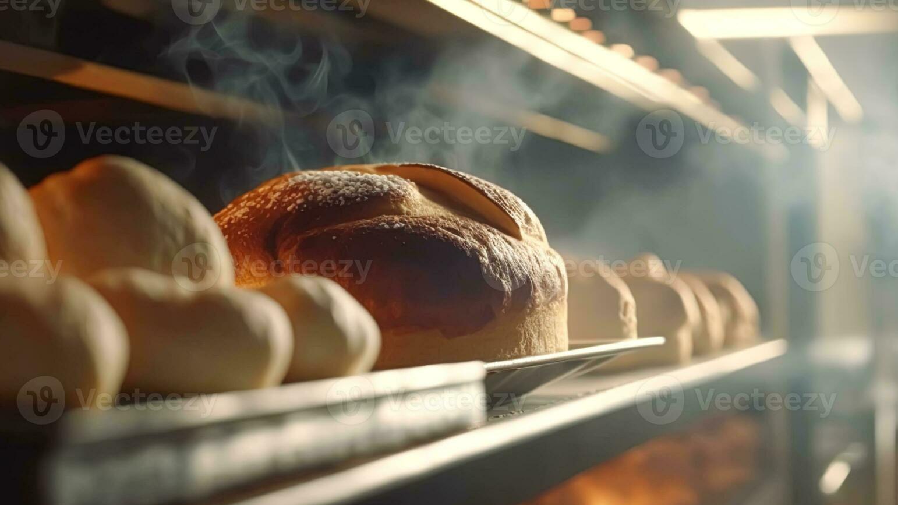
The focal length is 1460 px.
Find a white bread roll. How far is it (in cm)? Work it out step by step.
Pixel: (130, 224)
Edge pixels: (32, 192), (232, 258)
Size in pixels = sqrt((232 - 32)**2 + (258 - 192)**2) = 211 px
True size ~ 10.6 cm
Depth = focal length * true size / size in pixels = 1460 * 10.6 / 211 = 73.3 cm
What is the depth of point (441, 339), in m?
0.920
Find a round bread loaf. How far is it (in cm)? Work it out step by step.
Pixel: (410, 257)
Edge pixels: (230, 203), (563, 305)
Size in pixels = sqrt((563 - 230)**2 + (305 - 203)**2) = 348 px
True size ~ 22.4 cm
Depth = focal length * true size / size in pixels = 1460 * 22.4 / 348 = 94.0 cm
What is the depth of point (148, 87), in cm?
119.5
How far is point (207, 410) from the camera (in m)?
0.658
